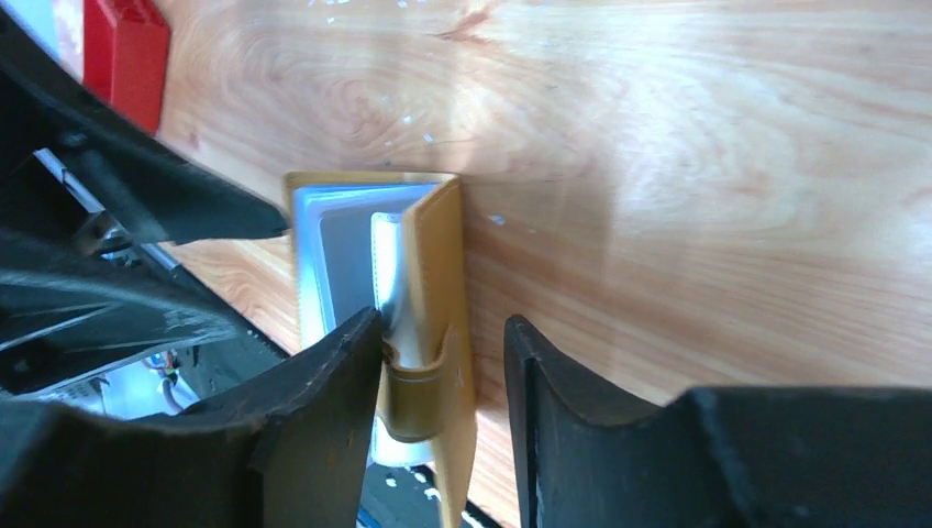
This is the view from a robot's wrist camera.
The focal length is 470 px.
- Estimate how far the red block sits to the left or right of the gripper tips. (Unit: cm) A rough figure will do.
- 22cm left
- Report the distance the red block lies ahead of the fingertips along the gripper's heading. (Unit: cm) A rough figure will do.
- approximately 24cm
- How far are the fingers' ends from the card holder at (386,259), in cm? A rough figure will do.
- approximately 3cm
